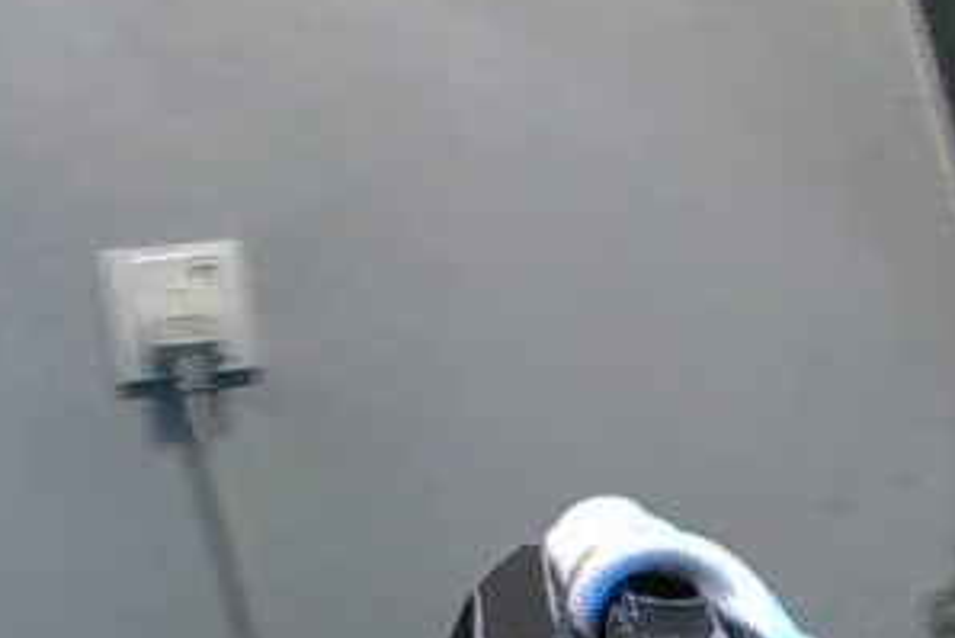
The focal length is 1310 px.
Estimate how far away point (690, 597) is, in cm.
9.5
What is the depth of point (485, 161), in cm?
88.5
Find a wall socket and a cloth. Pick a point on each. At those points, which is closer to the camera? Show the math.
Wall socket: pixel (171, 296), depth ≈ 80.4 cm
Cloth: pixel (607, 543), depth ≈ 10.1 cm
Compare the depths: 10.1 < 80.4
Closer: cloth
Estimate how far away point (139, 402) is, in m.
0.786
